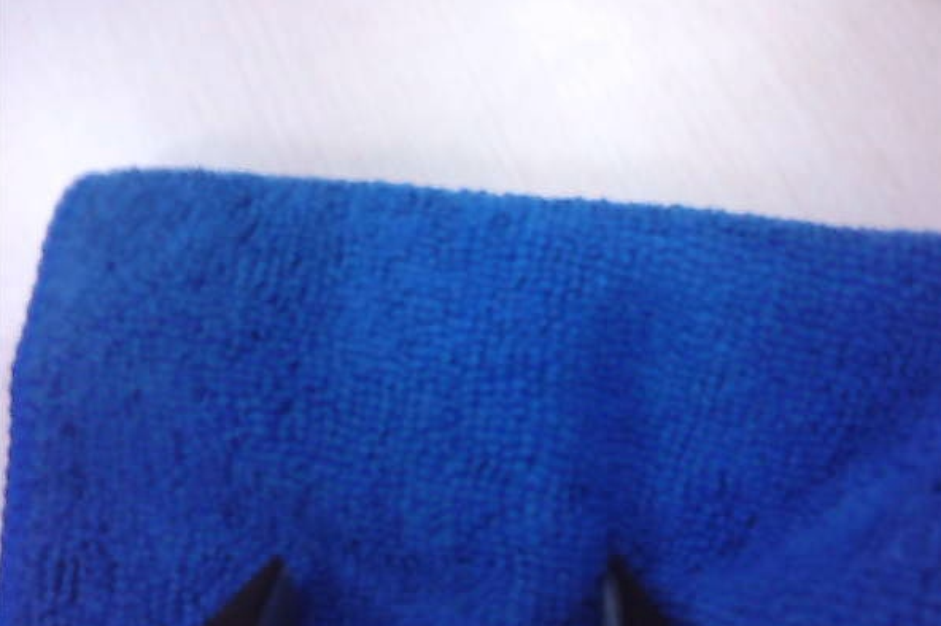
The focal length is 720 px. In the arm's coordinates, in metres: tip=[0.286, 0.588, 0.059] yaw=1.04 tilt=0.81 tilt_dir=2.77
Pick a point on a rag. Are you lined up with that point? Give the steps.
Rag: at (506, 385)
Where the gripper would land, going straight down: (455, 562)
Offset right in the image ≈ 0.007 m
Offset up in the image ≈ 0.024 m
Image right, in the arm's axes = (cos(yaw), sin(yaw)) = (cos(1.04), sin(1.04)) = (0.506, 0.862)
Image up, in the arm's axes = (-sin(yaw), cos(yaw)) = (-0.862, 0.506)
Move = offset right × image right + offset up × image up = 0.007 × (0.506, 0.862) + 0.024 × (-0.862, 0.506) = (-0.017, 0.018) m
New position = tip + move = (0.286, 0.588) + (-0.017, 0.018) = (0.269, 0.606) m
Length of the move = √((-0.017)² + 0.018²) = 0.025 m
Lined up (within 0.02 m)? 0.025 ≥ 0.02, so no
